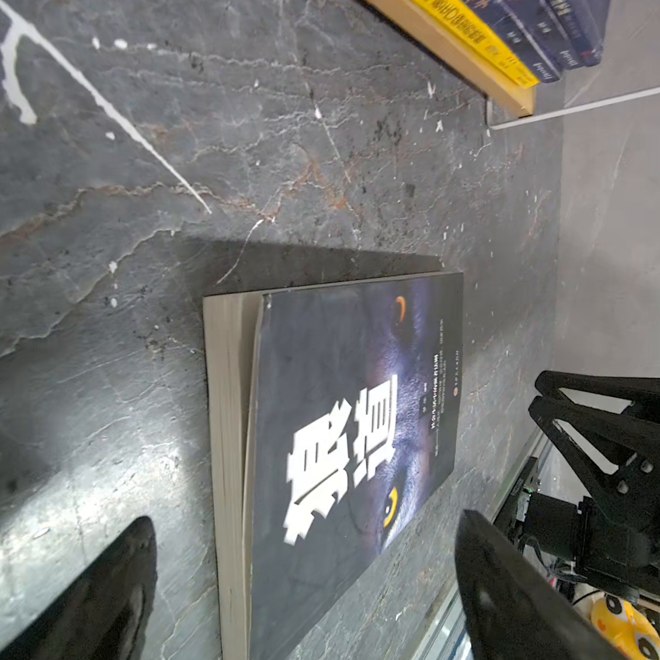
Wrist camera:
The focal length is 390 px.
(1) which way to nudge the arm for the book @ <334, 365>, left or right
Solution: right
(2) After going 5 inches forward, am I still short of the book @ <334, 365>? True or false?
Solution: false
